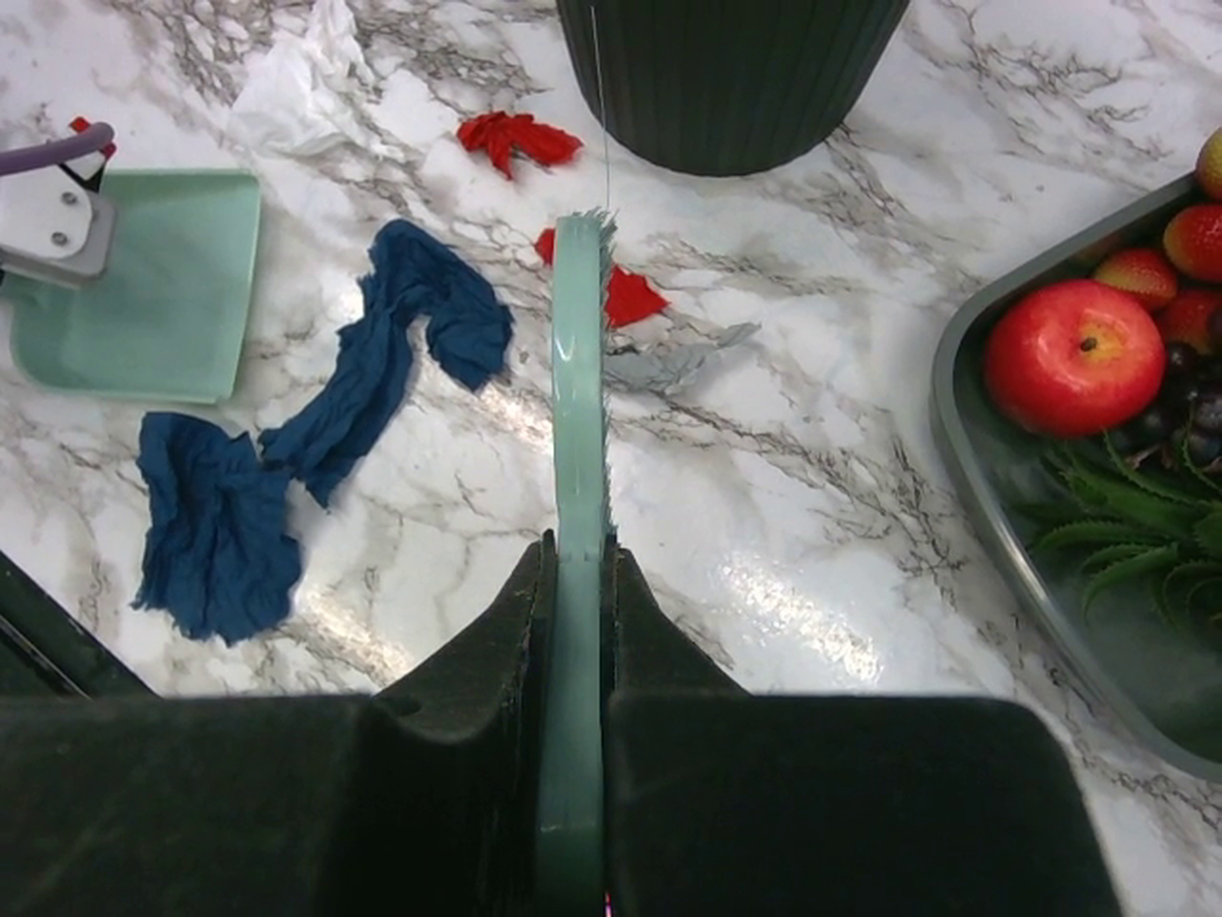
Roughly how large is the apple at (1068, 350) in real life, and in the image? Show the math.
Real size ~ 7.3 cm
Edge pixels: (1044, 289), (1101, 431)
Size in pixels = sqrt((1101 - 1044)**2 + (431 - 289)**2) = 153 px
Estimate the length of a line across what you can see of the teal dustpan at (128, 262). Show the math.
Real size ~ 14.1 cm
Edge pixels: (115, 395), (138, 173)
Size in pixels = sqrt((138 - 115)**2 + (395 - 173)**2) = 223 px
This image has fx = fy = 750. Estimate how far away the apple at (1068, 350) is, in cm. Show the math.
Distance = focal length * real size / size in pixels = 750 * 7.3 / 153 = 35.8 cm
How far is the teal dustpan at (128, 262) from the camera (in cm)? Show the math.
Distance = focal length * real size / size in pixels = 750 * 14.1 / 223 = 47.4 cm
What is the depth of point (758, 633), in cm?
40.0
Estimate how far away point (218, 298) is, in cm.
45.2
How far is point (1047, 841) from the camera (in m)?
0.03
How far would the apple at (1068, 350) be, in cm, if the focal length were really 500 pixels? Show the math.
Distance = focal length * real size / size in pixels = 500 * 7.3 / 153 = 23.9 cm
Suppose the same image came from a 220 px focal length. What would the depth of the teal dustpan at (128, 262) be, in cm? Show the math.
Distance = focal length * real size / size in pixels = 220 * 14.1 / 223 = 13.9 cm
